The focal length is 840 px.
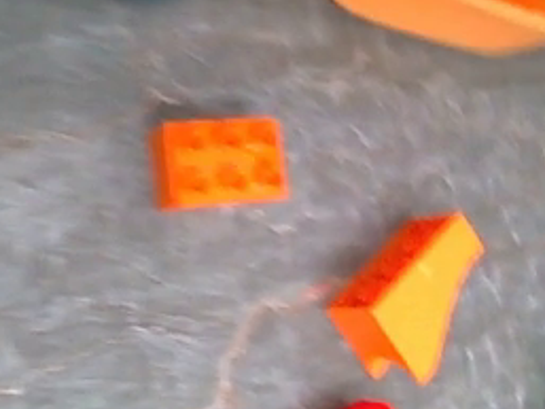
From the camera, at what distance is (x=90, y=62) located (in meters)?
0.312

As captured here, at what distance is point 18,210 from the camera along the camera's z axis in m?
0.291

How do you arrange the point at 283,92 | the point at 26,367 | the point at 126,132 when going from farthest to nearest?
the point at 283,92
the point at 126,132
the point at 26,367

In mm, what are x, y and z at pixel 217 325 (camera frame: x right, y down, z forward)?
(-22, 47, 329)

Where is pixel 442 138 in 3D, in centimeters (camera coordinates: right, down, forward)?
(7.9, -3.1, 40.1)

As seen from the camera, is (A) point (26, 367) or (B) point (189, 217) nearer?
(A) point (26, 367)

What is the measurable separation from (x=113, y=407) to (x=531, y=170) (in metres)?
0.243

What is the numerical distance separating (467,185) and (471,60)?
6.3 centimetres

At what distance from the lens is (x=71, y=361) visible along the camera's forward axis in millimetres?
296

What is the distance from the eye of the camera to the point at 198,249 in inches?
12.90

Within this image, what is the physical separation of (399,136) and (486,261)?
0.243ft

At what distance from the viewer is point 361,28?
1.261 ft

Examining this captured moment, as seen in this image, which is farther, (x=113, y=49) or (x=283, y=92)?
(x=283, y=92)

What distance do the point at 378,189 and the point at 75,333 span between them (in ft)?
0.500

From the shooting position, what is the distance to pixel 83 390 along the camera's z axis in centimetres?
29.7

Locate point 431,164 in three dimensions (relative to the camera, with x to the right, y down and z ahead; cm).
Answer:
(7.3, -1.9, 39.6)

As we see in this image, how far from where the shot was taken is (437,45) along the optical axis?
0.408 m

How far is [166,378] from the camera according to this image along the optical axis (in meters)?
0.314

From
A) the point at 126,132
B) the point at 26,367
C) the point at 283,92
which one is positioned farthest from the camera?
the point at 283,92

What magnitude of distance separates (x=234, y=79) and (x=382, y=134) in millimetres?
78

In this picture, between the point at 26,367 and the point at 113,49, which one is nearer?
the point at 26,367

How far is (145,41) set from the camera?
32.6 cm

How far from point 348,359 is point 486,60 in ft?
0.552
